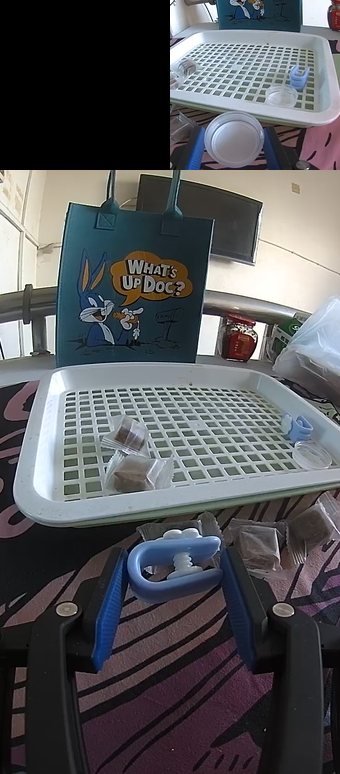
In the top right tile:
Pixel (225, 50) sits 0.372m from the camera.
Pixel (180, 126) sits 0.189m from the camera.
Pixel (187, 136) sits 0.194m from the camera.
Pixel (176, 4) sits 0.565m from the camera.
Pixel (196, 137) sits 0.099m from the camera.
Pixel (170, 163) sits 0.072m from the camera.
